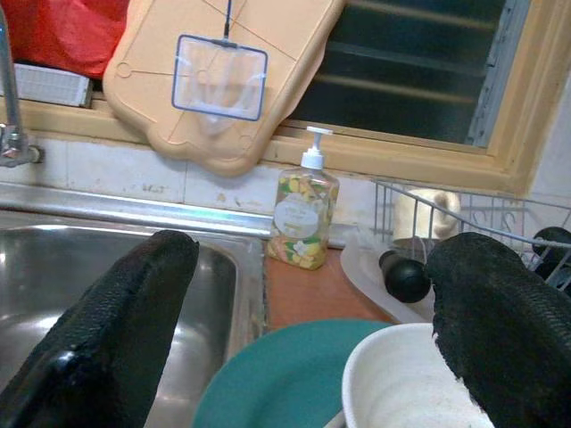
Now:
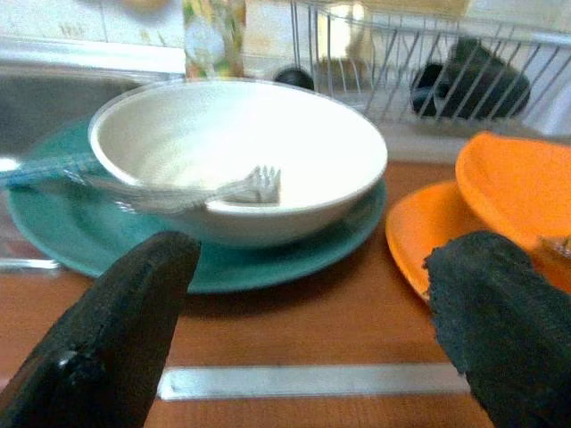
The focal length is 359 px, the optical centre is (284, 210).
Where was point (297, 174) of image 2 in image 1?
out of view
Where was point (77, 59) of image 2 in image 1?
[154, 218]
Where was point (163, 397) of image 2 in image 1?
out of view
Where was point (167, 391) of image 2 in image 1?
out of view
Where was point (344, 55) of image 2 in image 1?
[434, 235]
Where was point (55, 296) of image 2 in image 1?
out of view
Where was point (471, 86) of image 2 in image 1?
out of view
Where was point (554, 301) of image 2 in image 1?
on the gripper
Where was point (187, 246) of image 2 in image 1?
on the gripper
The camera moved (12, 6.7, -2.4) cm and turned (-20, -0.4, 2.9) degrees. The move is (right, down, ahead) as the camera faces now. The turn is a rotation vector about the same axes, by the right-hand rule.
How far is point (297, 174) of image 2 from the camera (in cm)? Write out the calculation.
Same point in image 1: out of view, so can't triangulate
Depth ≈ 25.4 cm
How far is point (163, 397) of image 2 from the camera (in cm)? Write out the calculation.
Same point in image 1: out of view, so can't triangulate
Depth ≈ 14.8 cm
